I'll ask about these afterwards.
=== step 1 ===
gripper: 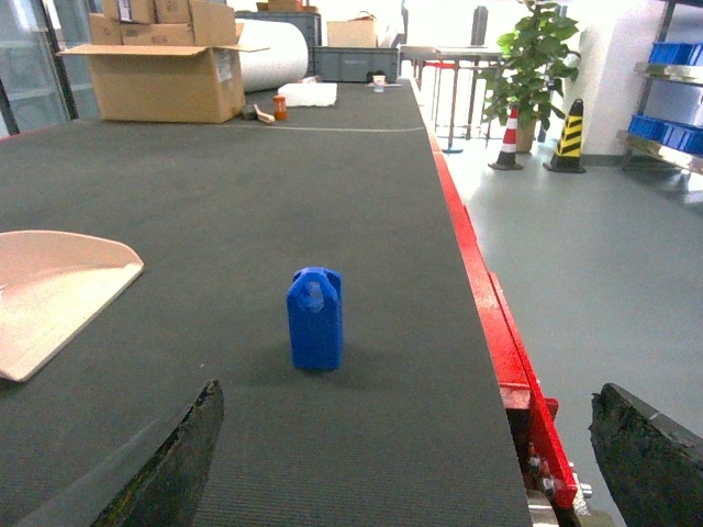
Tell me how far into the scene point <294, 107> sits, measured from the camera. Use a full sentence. The camera is separated from point <294, 107> by 193.9 centimetres.
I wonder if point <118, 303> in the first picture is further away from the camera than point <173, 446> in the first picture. Yes.
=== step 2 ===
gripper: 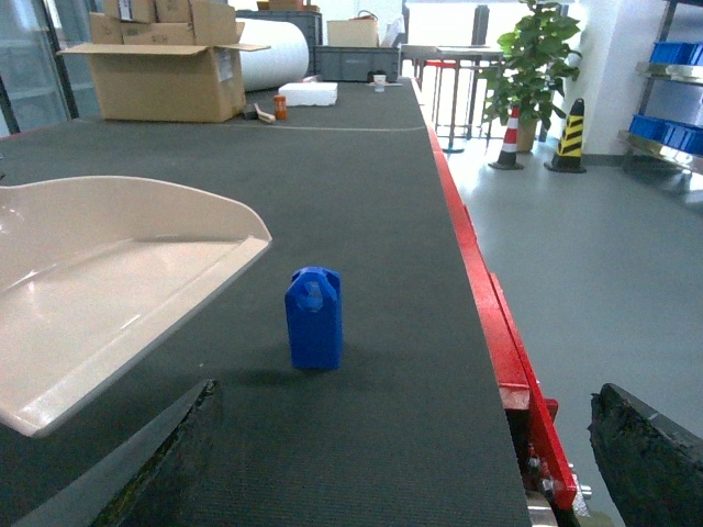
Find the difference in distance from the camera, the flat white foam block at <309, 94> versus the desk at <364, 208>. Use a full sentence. From the camera, the flat white foam block at <309, 94> is more distant than the desk at <364, 208> by 113.1 centimetres.
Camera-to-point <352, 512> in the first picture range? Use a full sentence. The z-distance from the camera to point <352, 512> in the first picture is 30.0 centimetres.
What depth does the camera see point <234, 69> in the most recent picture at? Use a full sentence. As far as I can tell, point <234, 69> in the most recent picture is 166.6 centimetres from the camera.
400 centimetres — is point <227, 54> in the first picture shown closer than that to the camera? Yes.
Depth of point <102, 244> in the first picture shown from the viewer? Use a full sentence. From the lens, point <102, 244> in the first picture shown is about 59.0 centimetres away.
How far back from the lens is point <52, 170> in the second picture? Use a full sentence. The estimated depth of point <52, 170> in the second picture from the camera is 102.4 centimetres.
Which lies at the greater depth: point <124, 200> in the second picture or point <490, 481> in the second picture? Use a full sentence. Comparing how far point <124, 200> in the second picture and point <490, 481> in the second picture are from the camera, the farther is point <124, 200> in the second picture.
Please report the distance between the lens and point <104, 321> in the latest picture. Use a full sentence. Looking through the camera, point <104, 321> in the latest picture is about 31.1 centimetres away.
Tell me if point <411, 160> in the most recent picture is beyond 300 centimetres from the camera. No.
